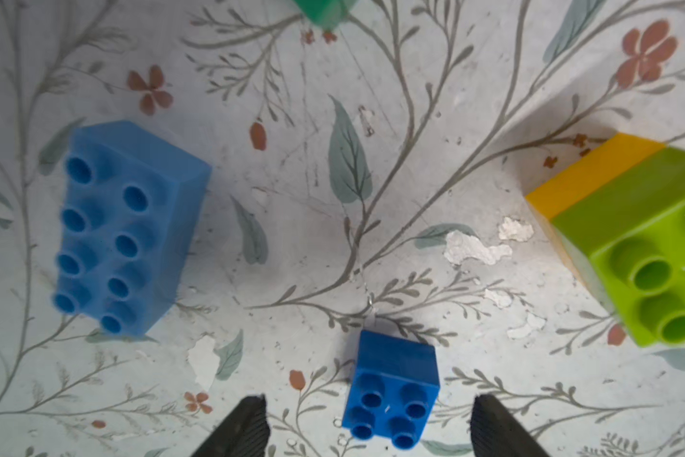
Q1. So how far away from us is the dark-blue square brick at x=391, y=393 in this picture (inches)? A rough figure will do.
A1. 5 inches

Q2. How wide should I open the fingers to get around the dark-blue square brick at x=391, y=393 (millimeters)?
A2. 31 millimeters

